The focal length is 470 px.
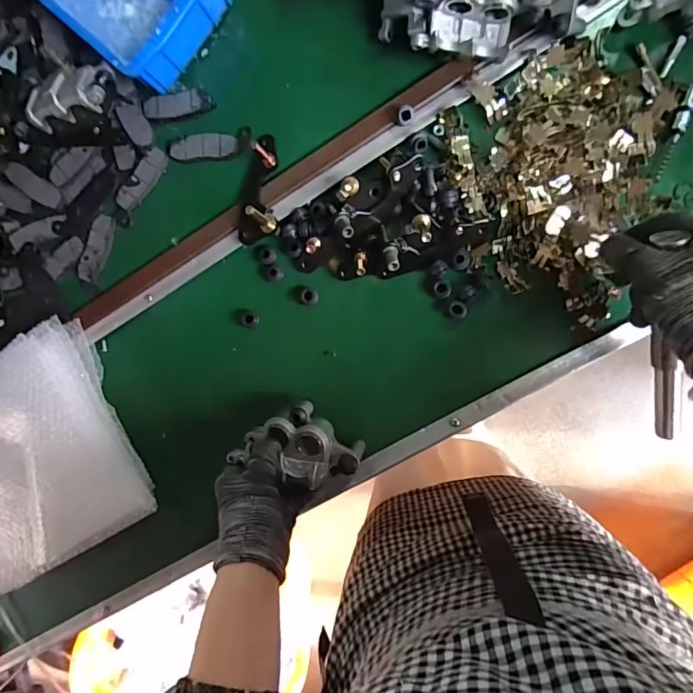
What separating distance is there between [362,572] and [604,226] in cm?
45.2

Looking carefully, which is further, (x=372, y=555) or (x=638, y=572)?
(x=372, y=555)

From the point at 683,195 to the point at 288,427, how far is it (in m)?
0.41

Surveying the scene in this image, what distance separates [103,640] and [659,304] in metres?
1.25

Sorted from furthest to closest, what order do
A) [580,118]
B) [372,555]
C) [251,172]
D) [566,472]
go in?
[566,472] > [372,555] > [251,172] > [580,118]

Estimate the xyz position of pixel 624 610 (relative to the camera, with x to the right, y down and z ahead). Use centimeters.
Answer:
(21.4, 20.3, 36.3)

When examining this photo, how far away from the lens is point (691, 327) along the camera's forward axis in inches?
11.96

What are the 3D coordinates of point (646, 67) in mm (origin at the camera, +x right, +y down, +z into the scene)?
(267, -248, 420)

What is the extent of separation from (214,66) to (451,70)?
0.25 metres

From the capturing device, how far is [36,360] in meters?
0.46

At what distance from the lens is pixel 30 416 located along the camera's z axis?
451 mm

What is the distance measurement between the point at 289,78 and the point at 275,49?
0.114ft

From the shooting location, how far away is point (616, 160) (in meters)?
0.42

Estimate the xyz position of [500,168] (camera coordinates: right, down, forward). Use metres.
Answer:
(0.144, -0.167, 0.443)

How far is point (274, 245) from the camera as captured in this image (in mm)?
476

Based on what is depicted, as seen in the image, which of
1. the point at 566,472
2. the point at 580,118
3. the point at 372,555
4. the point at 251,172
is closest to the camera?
the point at 580,118

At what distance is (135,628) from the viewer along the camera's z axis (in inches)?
43.24

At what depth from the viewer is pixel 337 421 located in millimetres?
472

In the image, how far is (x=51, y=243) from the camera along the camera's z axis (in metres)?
0.53

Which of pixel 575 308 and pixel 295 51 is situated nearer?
pixel 575 308

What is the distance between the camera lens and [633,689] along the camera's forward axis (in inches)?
8.13

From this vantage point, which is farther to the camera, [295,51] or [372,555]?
[372,555]

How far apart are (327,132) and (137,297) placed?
0.864 ft
